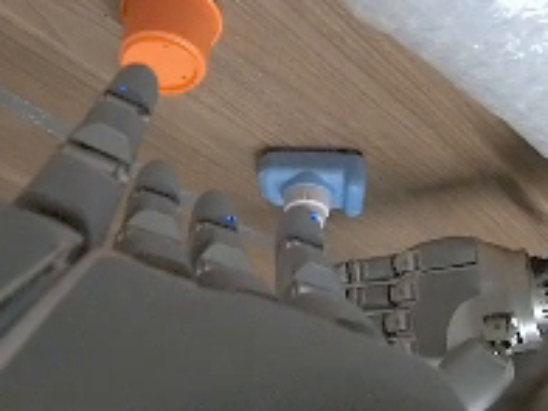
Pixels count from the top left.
Along the camera's viewing axis, the point at (484, 49) is 20.3 centimetres out.
The point at (206, 164) has a depth from the camera of 50.8 centimetres.
Along the camera's viewing axis, the point at (476, 35) is 19.7 centimetres out.
The direct distance between the point at (206, 164) and the point at (268, 153) works out to 5.7 centimetres.
Relative to the camera, the point at (532, 296) sits at a depth of 42.4 centimetres.
Seen from the camera, the point at (338, 130) lies at a depth of 45.7 centimetres.
